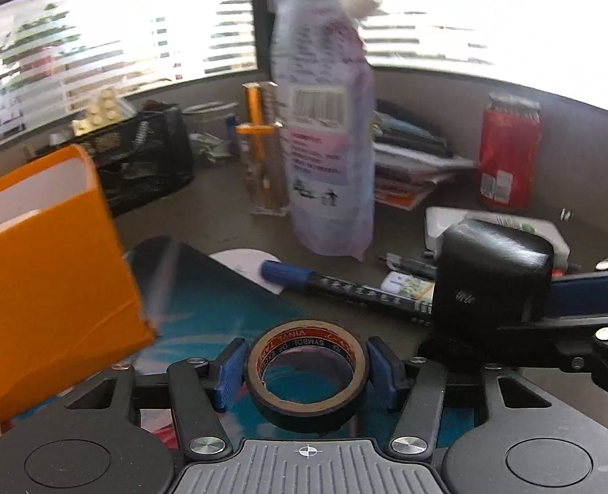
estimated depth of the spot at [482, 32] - 0.293 metres
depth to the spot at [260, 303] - 0.219 metres
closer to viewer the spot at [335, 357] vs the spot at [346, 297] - the spot at [335, 357]
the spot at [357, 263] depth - 0.252 metres
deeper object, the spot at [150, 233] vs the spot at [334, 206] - the spot at [150, 233]
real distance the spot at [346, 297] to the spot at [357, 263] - 0.049 metres
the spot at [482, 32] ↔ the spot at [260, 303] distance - 0.367 metres
